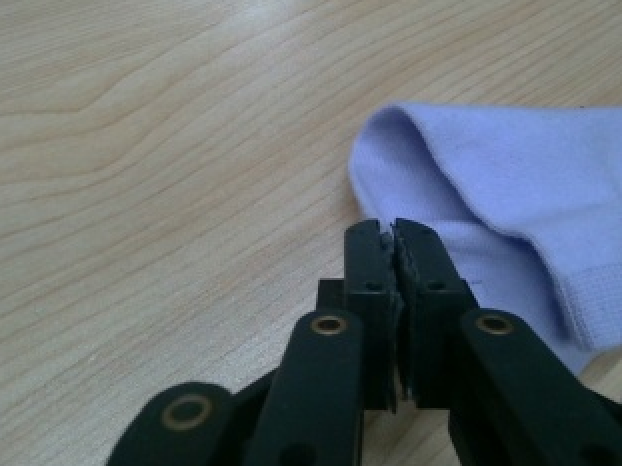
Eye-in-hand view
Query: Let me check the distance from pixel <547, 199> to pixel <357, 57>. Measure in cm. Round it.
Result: About 8 centimeters, straight-line.
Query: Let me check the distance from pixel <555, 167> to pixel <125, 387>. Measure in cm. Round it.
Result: About 12 centimeters, straight-line.
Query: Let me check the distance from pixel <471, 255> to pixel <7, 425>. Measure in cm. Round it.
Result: About 11 centimeters, straight-line.
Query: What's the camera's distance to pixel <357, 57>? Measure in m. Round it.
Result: Depth: 0.15 meters.
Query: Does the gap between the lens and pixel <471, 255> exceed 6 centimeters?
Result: Yes
